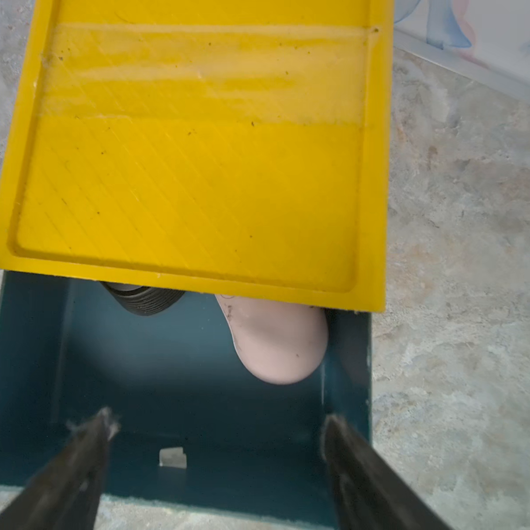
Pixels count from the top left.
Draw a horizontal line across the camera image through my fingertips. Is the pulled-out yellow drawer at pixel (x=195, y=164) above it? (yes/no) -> Yes
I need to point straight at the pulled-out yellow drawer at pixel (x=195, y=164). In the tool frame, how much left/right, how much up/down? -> 0.6 inches to the left, 2.5 inches up
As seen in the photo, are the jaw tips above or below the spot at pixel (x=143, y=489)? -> Above
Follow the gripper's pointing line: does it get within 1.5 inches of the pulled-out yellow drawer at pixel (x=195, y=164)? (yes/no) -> No
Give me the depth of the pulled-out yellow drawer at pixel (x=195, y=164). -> ~5.8 inches
